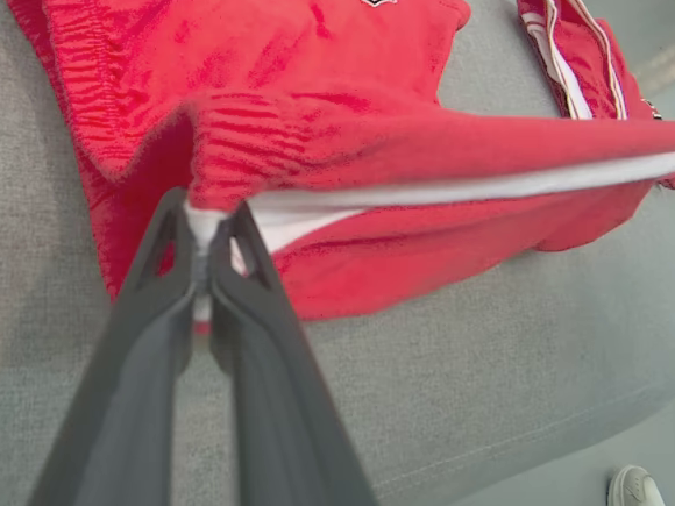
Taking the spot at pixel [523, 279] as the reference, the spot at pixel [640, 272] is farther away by 0.135 m.
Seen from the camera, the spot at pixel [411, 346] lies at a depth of 0.281 m.
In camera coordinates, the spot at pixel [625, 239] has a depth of 0.493 m.
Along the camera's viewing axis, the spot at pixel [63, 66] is 0.167 m out.
